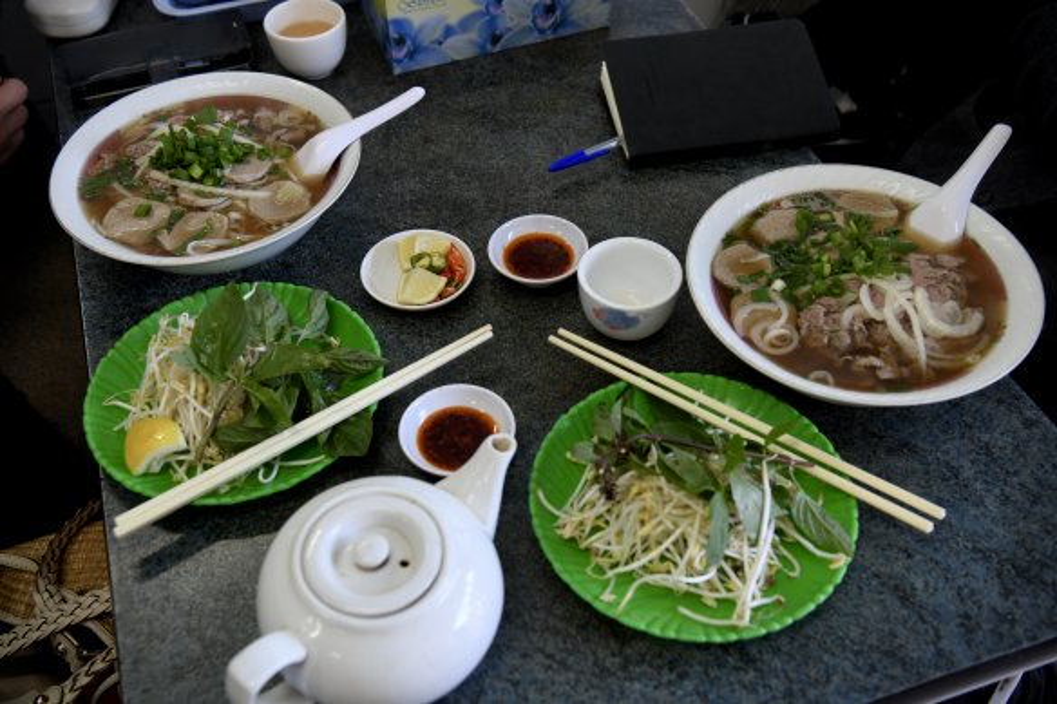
Prompt: Okay, and how long is the pair of chopsticks at (755,431)?
Response: 267 mm

Prompt: How wide does the green plate at (656,598) measure?
Response: 185 mm

Prompt: Which has more distance from the camera: the pair of chopsticks at (755,431) or the white teapot?
Response: the pair of chopsticks

Prompt: So how long's the white bowl of pho at (860,288)?
Response: 237 mm

Prompt: The pair of chopsticks at (755,431) to the plate of bean sprout at (688,514), how far?
Response: 74 mm

